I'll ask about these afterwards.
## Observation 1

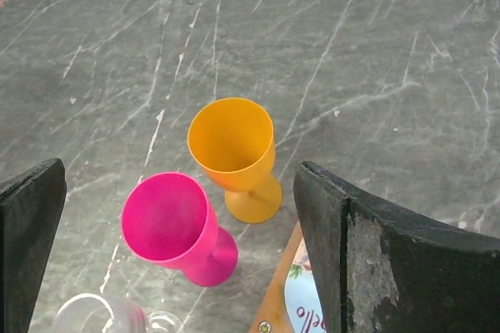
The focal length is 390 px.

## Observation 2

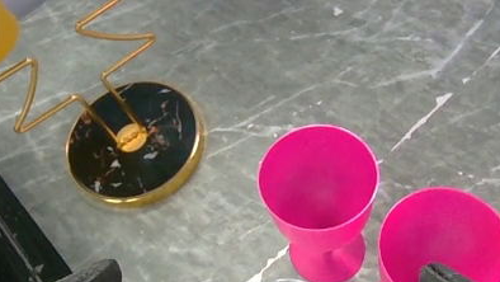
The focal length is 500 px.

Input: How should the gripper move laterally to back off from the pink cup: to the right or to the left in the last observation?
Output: Left
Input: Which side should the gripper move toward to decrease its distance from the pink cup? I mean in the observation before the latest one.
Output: Left
